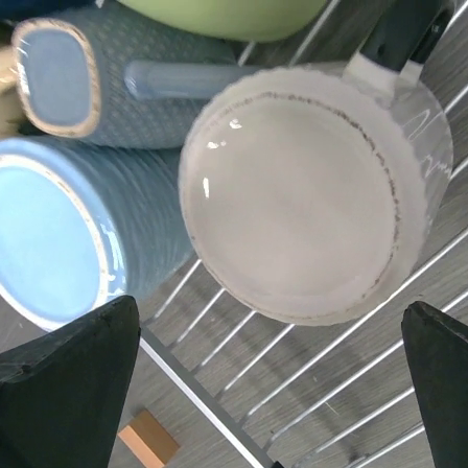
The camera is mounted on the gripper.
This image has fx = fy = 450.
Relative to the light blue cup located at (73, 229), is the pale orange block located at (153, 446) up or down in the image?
Down.
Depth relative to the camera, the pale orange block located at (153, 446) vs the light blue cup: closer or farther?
Farther.
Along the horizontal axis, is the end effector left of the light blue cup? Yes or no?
No.
